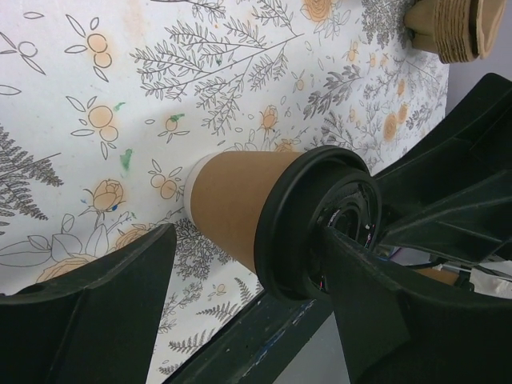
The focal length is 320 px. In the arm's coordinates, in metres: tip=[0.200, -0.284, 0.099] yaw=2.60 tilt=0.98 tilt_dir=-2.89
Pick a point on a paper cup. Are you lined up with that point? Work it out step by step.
Paper cup: pixel (260, 204)
Going straight down, the gripper lands at: (246, 232)
Gap right in the picture ≈ 0.008 m
Gap up in the picture ≈ 0.013 m
Picture right, in the arm's axes = (cos(yaw), sin(yaw)) = (cos(2.60), sin(2.60)) = (-0.857, 0.516)
Picture up, in the arm's axes = (-sin(yaw), cos(yaw)) = (-0.516, -0.857)
Move = gap right · picture right + gap up · picture up = 0.008 · (-0.857, 0.516) + 0.013 · (-0.516, -0.857) = (-0.014, -0.007) m
New position = tip + move = (0.200, -0.284) + (-0.014, -0.007) = (0.186, -0.291) m
Length of the move = √((-0.014)² + (-0.007)²) = 0.016 m
Lined up (within 0.02 m)? 0.016 < 0.02, so yes
